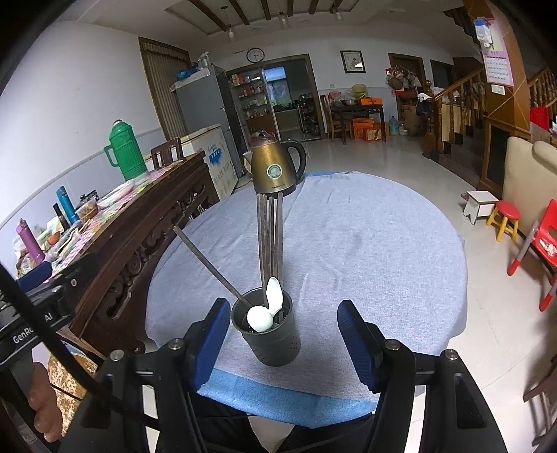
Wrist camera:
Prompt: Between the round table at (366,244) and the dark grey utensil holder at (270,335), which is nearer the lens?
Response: dark grey utensil holder

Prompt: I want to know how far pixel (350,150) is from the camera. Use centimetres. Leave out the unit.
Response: 321.0

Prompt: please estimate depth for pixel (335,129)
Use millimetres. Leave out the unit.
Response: 3921

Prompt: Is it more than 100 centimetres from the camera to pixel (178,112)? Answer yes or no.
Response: Yes

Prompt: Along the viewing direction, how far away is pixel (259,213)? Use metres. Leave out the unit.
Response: 0.282

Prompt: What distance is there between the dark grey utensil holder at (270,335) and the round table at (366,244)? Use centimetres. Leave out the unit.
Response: 32.2

